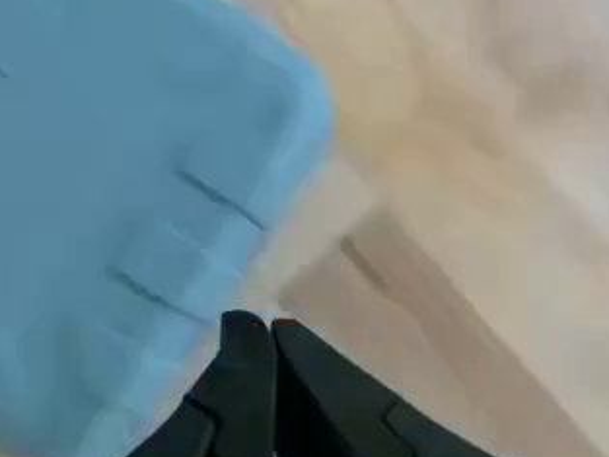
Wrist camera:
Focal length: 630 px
- closer: the point at (x=339, y=448) or the point at (x=510, y=292): the point at (x=339, y=448)
- distance camera to the point at (x=469, y=356): 0.199m
- the point at (x=563, y=230) camera depth: 0.204m
